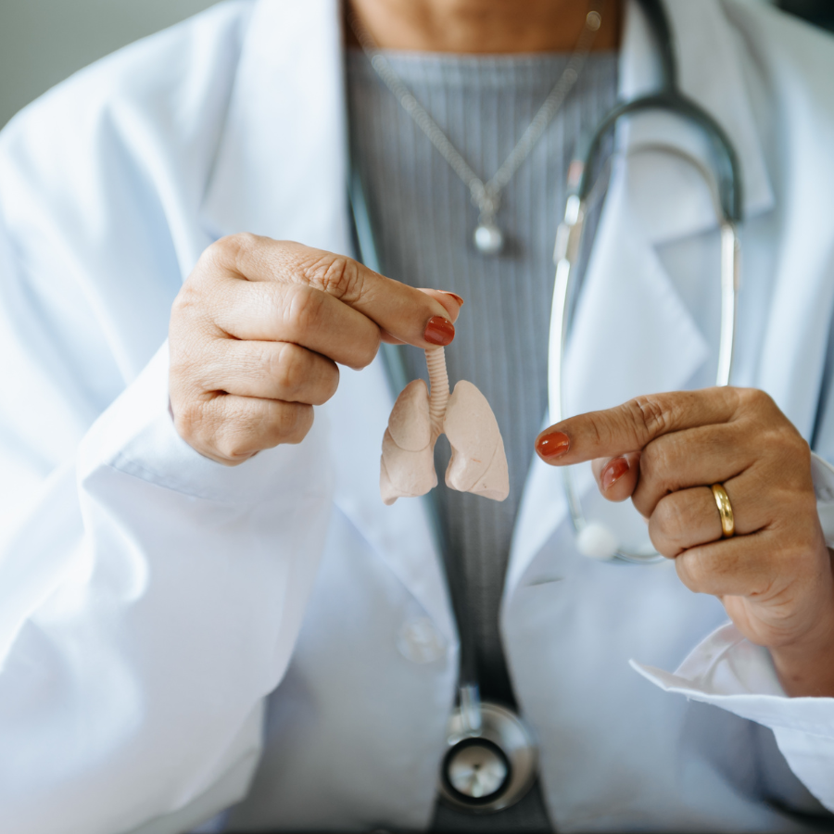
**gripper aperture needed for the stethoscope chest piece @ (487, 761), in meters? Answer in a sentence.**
The true width of the stethoscope chest piece @ (487, 761) is 0.045 m.

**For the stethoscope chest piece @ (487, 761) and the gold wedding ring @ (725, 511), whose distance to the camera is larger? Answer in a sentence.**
Between the stethoscope chest piece @ (487, 761) and the gold wedding ring @ (725, 511), the greater distance from the camera belongs to the stethoscope chest piece.

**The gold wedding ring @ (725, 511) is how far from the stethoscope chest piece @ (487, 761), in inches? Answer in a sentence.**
The vector from the stethoscope chest piece @ (487, 761) to the gold wedding ring @ (725, 511) has a length of 7.8 in.

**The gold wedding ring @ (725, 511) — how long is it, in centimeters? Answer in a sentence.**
Measured end to end, the gold wedding ring @ (725, 511) is approximately 1.9 cm.

